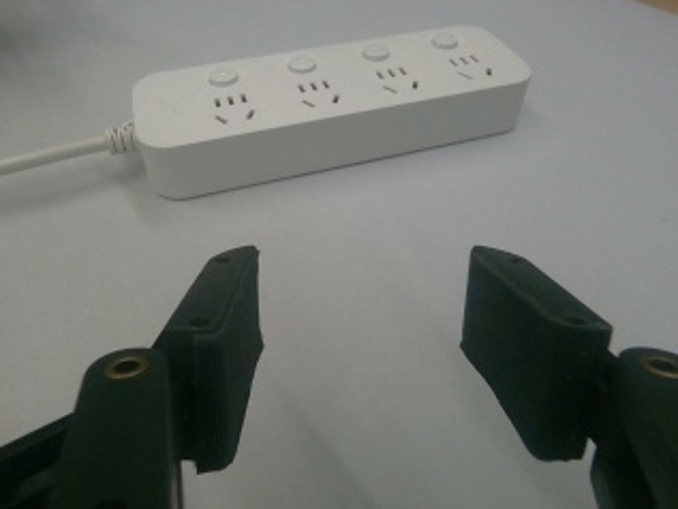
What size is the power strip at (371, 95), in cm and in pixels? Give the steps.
Actual span ≈ 20.1 cm
Edge pixels: (137, 142), (525, 65)
Apparent span = √((525 - 137)² + (142 - 65)²) = 396 px
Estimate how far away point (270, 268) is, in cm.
19.8
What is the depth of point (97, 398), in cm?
6.0
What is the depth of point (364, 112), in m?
0.219
